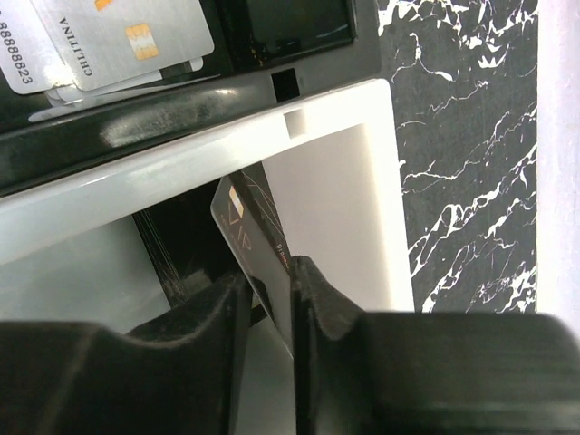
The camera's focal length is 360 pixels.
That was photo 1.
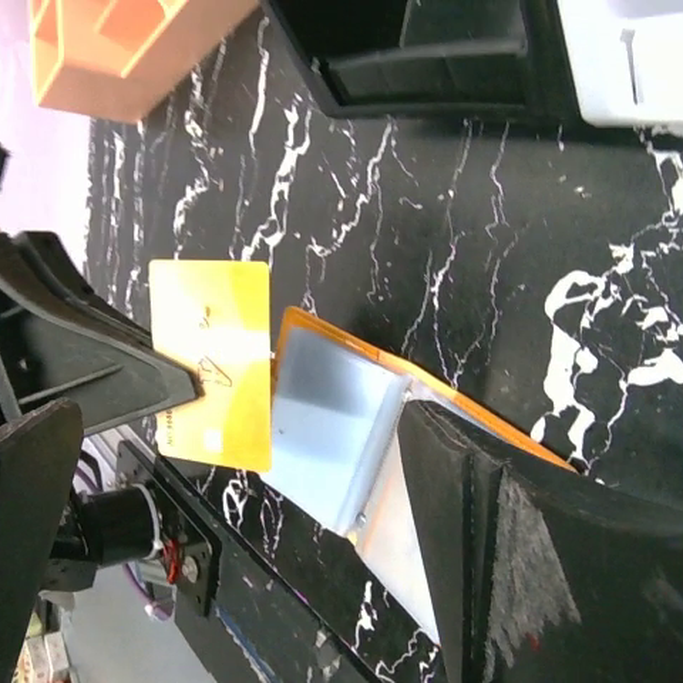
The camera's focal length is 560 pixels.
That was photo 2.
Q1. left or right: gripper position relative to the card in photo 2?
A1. right

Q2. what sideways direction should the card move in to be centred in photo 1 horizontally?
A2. right

